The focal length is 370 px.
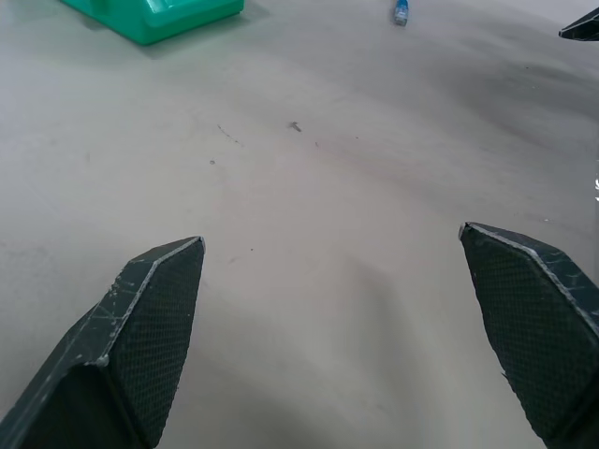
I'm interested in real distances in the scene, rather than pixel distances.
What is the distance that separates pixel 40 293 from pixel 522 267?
0.13 metres

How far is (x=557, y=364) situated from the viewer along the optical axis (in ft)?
0.20

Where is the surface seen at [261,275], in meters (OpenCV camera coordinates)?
(-0.013, 0.018, 0.131)

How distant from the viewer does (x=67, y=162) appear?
15.5 cm

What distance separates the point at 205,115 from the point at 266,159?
4.4 cm

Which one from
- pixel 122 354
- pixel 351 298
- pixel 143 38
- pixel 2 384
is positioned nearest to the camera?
pixel 122 354

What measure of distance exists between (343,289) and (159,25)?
7.46 inches

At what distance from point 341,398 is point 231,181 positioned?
0.319 feet

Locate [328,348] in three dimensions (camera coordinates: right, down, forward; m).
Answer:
(0.009, 0.039, 0.118)

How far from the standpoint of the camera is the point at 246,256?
0.444ft

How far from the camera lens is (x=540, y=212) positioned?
0.17 meters

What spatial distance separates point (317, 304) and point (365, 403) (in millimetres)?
35

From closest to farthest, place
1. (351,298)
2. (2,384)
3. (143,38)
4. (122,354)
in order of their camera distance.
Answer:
(122,354), (2,384), (351,298), (143,38)

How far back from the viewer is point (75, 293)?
116 mm

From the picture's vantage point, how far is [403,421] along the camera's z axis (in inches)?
4.16

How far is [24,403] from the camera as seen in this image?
5.1 centimetres

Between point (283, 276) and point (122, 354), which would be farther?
point (283, 276)

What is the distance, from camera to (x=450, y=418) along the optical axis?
10.6 centimetres

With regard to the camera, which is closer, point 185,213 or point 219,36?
point 185,213

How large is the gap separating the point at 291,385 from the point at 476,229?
6.8 cm

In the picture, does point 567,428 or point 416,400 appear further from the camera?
point 416,400

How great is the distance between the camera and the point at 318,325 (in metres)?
0.12

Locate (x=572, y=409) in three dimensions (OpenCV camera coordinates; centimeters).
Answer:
(4.5, 3.0, 6.0)
